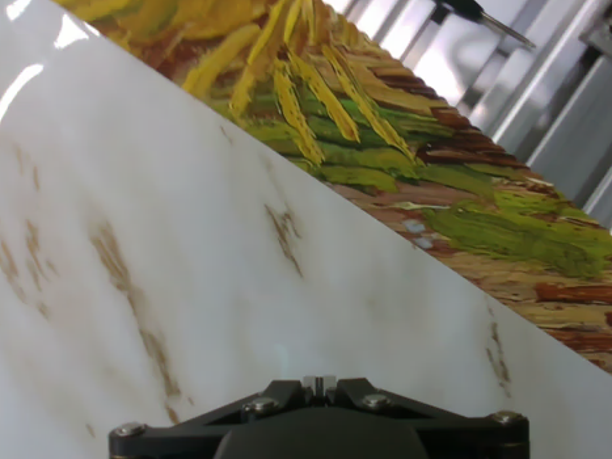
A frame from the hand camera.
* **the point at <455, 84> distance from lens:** 32 centimetres
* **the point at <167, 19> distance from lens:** 33 centimetres
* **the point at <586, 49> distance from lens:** 32 centimetres
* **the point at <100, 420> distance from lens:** 34 centimetres
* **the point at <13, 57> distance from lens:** 34 centimetres
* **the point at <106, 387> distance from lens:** 33 centimetres
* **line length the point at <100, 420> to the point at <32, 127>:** 17 centimetres
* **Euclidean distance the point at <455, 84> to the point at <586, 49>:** 7 centimetres
